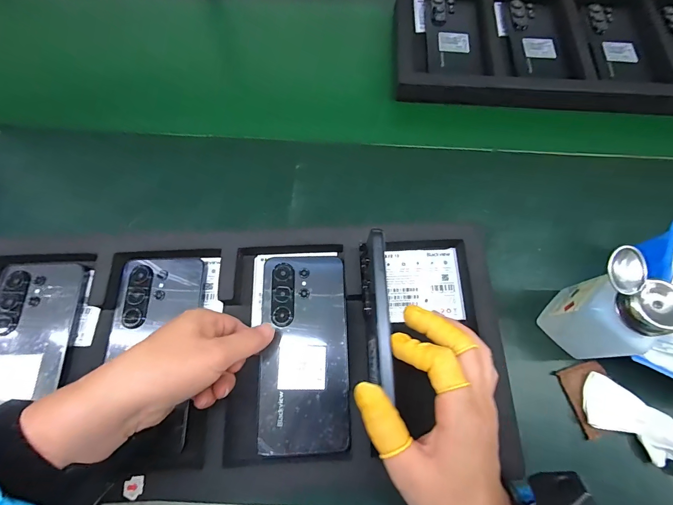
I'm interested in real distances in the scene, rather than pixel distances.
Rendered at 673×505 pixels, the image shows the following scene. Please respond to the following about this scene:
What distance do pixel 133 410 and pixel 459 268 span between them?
0.937ft

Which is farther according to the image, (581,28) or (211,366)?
(581,28)

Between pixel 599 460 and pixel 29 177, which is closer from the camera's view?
pixel 599 460

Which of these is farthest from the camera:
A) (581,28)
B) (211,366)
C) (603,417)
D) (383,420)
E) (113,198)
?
(581,28)

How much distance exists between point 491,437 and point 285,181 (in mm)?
306

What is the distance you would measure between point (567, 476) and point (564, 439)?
12.2cm

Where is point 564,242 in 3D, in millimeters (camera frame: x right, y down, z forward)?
(245, -10, 342)

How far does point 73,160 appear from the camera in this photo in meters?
0.38

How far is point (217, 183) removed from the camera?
1.238 feet

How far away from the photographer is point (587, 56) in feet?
1.45

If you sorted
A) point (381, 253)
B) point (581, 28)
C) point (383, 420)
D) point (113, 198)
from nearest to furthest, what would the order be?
point (383, 420)
point (381, 253)
point (113, 198)
point (581, 28)

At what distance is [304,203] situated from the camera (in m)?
0.37

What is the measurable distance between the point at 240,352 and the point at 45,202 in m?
0.30

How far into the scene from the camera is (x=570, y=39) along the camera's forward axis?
45.8 cm

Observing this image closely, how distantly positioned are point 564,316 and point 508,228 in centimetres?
11.2

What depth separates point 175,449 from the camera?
265mm

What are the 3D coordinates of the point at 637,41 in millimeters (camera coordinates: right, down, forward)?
(428, -298, 455)

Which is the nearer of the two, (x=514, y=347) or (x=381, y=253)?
(x=381, y=253)

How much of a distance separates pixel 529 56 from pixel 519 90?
0.241ft

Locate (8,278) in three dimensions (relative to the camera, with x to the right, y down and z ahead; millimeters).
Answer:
(-307, 25, 318)

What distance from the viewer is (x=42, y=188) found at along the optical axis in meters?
0.37

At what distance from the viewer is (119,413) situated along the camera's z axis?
19.0 cm

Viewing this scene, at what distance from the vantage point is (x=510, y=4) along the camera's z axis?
1.588 ft
